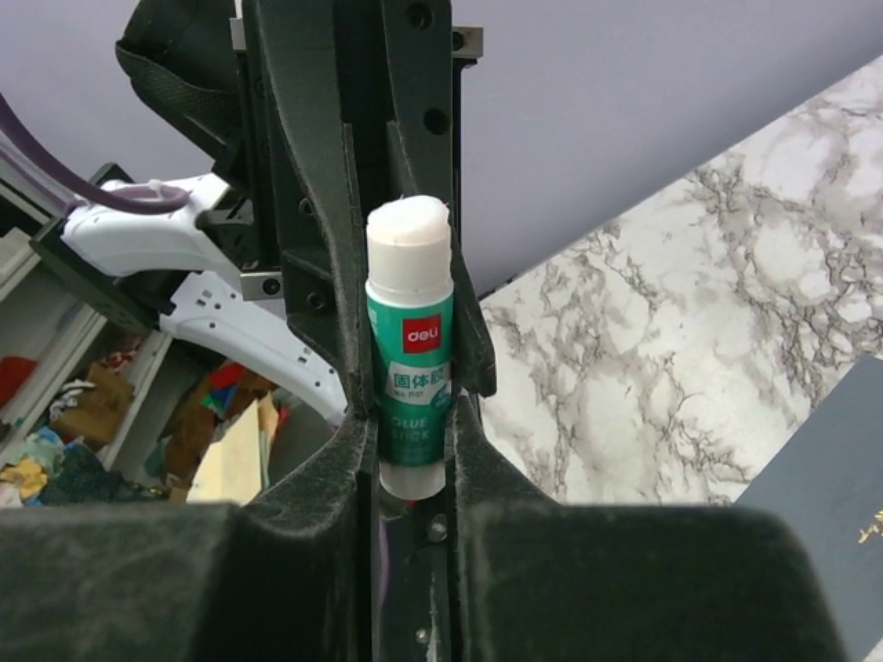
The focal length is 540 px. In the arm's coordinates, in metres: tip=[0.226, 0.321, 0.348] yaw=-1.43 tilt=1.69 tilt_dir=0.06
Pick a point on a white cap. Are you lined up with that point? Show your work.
White cap: pixel (409, 231)
Spot straight below the gripper: (424, 405)
Gap right in the image ≈ 0.033 m (measured parallel to the ground, though from here the point appears left of the landing spot)
Gap up in the image ≈ -0.007 m (measured parallel to the ground, though from here the point appears above the landing spot)
Image right, in the arm's axes = (cos(yaw), sin(yaw)) = (cos(-1.43), sin(-1.43)) = (0.140, -0.990)
Image up, in the arm's axes = (-sin(yaw), cos(yaw)) = (0.990, 0.140)
Move = gap right × image right + gap up × image up = 0.033 × (0.140, -0.990) + (-0.007) × (0.990, 0.140) = (-0.002, -0.034) m
Goal = tip + move = (0.226, 0.321) + (-0.002, -0.034) = (0.224, 0.287) m
Distance to move = √((-0.002)² + (-0.034)²) = 0.034 m
Lined up (within 0.02 m)? 0.034 ≥ 0.02, so no
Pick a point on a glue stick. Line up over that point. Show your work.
Glue stick: pixel (409, 286)
Spot straight below the gripper: (424, 405)
Gap right in the image ≈ 0.027 m (measured parallel to the ground, though from here the point appears left of the landing spot)
Gap up in the image ≈ -0.011 m (measured parallel to the ground, though from here the point appears above the landing spot)
Image right, in the arm's axes = (cos(yaw), sin(yaw)) = (cos(-1.43), sin(-1.43)) = (0.140, -0.990)
Image up, in the arm's axes = (-sin(yaw), cos(yaw)) = (0.990, 0.140)
Move = gap right × image right + gap up × image up = 0.027 × (0.140, -0.990) + (-0.011) × (0.990, 0.140) = (-0.007, -0.028) m
Goal = tip + move = (0.226, 0.321) + (-0.007, -0.028) = (0.219, 0.293) m
Distance to move = √((-0.007)² + (-0.028)²) = 0.029 m
Lined up already (within 0.02 m)? 0.029 ≥ 0.02, so no
